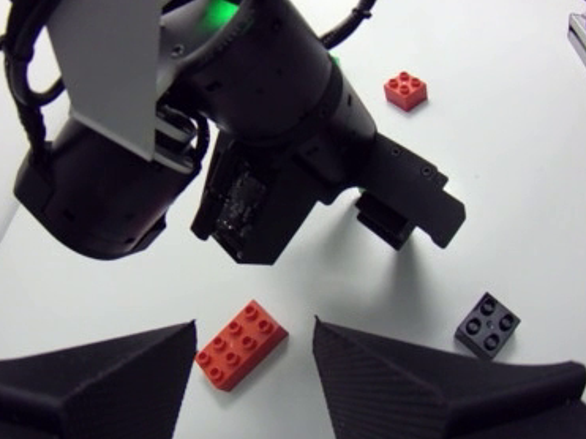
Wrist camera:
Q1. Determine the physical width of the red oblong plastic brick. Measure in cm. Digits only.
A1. 3.6

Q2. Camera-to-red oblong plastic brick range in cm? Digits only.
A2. 24.1

